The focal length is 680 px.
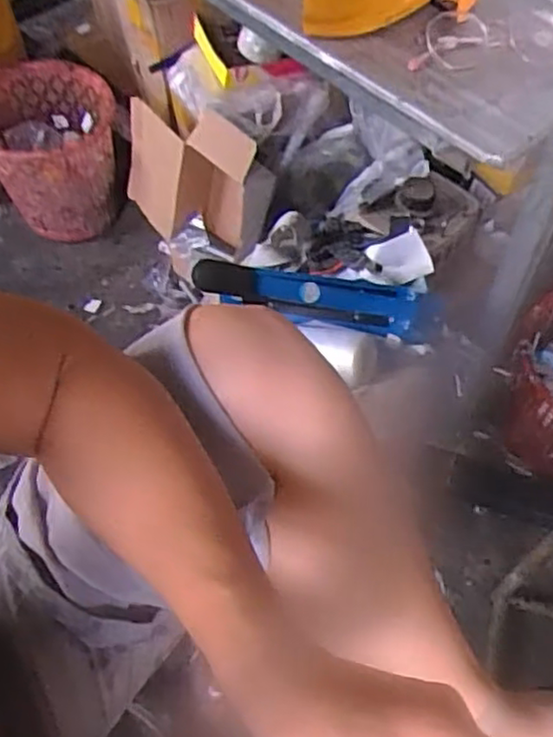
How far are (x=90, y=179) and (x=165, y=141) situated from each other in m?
0.222

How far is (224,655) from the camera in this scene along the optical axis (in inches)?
11.26

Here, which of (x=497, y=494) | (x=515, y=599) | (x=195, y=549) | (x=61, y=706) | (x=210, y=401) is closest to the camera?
(x=195, y=549)

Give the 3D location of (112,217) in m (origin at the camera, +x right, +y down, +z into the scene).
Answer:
(-0.340, -0.309, 1.504)

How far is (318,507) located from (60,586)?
16.5 cm

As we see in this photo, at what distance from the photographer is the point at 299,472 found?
417mm

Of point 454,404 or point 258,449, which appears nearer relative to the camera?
point 258,449

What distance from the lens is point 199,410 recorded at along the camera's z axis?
0.405 m

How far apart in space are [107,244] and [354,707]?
1333 mm

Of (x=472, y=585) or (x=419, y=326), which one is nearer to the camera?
(x=419, y=326)

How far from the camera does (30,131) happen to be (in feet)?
4.696

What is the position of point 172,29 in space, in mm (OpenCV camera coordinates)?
(-174, -580, 1269)

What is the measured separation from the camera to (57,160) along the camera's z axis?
134.5 cm

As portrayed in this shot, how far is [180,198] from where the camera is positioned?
1.313m

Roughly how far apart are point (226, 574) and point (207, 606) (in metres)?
0.016

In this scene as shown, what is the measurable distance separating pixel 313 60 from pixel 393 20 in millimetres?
71

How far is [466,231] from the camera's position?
1.219 meters

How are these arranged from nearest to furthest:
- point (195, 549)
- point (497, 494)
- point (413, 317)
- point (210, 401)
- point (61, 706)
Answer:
point (195, 549)
point (210, 401)
point (61, 706)
point (413, 317)
point (497, 494)

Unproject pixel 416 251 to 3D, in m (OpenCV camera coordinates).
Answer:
(0.190, -0.154, 0.925)

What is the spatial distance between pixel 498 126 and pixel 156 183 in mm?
930

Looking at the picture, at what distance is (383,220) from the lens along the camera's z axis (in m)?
1.196

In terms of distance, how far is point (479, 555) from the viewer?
1.111 m

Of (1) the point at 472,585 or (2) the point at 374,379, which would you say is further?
(1) the point at 472,585
